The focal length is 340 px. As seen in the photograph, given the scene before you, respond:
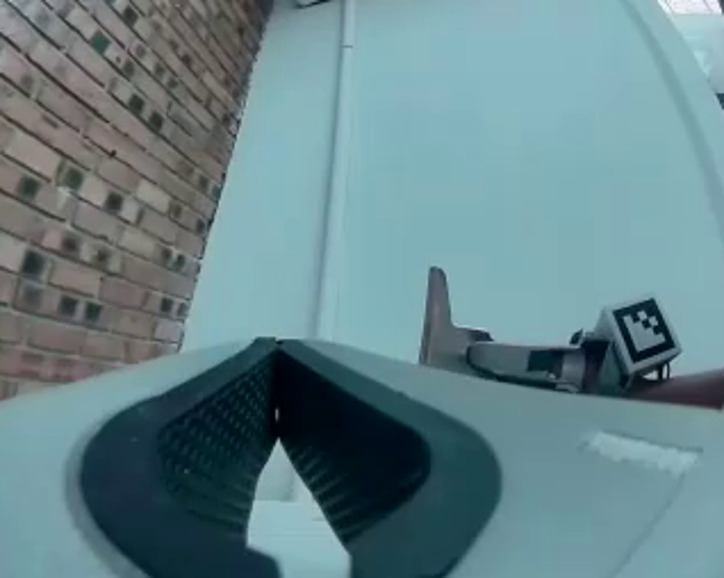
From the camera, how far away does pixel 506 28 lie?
0.829 metres

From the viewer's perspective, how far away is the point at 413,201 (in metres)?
0.807

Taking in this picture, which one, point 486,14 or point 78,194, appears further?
point 486,14

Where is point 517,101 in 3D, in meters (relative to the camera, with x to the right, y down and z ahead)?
(0.423, -0.443, 0.788)

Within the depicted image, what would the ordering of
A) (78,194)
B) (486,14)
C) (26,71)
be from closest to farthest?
(26,71), (78,194), (486,14)

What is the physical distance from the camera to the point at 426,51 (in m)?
0.877

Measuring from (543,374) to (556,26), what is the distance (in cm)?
102.2

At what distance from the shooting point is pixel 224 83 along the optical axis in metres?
0.878

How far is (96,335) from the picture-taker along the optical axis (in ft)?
1.974

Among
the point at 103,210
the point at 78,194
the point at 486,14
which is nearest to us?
the point at 78,194

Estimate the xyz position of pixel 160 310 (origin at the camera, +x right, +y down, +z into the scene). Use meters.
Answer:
(-0.485, 0.079, 0.776)

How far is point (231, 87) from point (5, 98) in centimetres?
72.9

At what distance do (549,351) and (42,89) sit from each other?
821 millimetres

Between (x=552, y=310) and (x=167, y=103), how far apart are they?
990mm

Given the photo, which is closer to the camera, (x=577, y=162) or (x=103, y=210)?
(x=103, y=210)

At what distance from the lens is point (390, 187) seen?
82.7cm

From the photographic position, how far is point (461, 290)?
29.43 inches

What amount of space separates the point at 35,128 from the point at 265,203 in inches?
23.70

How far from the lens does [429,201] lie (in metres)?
0.799

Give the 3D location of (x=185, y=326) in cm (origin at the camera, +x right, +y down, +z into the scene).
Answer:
(-46.2, 12.3, 87.3)

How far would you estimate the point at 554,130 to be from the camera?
29.66 inches

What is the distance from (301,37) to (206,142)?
580mm

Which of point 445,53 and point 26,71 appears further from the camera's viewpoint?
point 445,53
